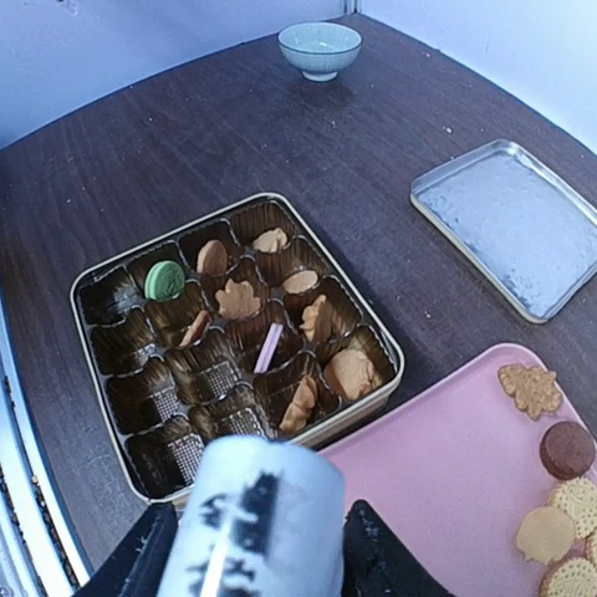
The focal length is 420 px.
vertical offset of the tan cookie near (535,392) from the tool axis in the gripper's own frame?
Down by 8.1 centimeters
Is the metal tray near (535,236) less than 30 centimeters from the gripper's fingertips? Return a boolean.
False
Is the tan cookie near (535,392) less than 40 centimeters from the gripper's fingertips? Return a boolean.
True
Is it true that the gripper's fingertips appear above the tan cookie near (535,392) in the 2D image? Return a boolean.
False
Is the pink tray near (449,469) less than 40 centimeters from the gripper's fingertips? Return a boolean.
True
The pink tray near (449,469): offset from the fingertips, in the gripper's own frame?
Right by 13.3 centimeters / down by 12.2 centimeters / forward by 12.0 centimeters
